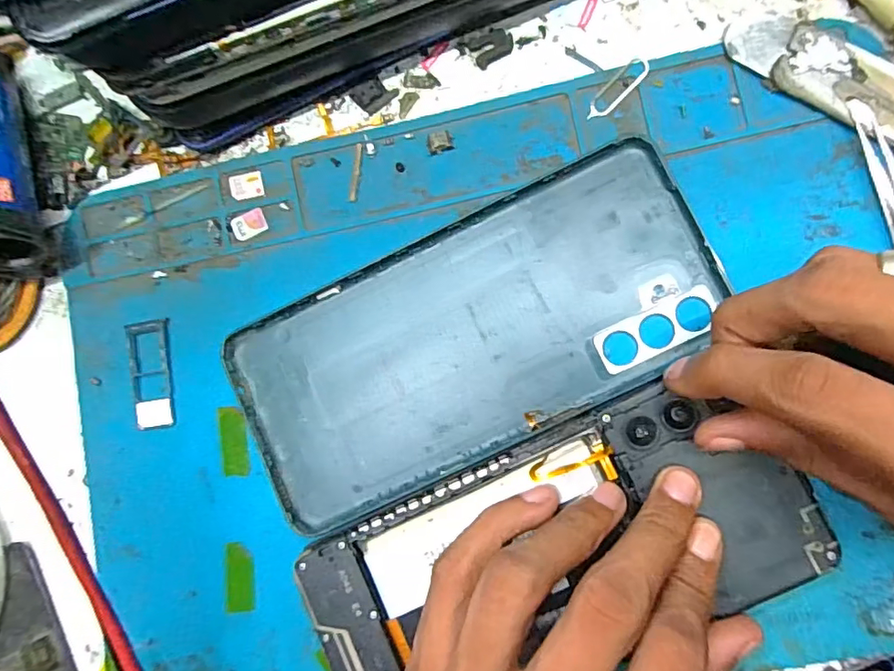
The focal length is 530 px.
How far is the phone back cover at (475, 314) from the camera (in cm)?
17.8
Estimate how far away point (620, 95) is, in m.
0.18
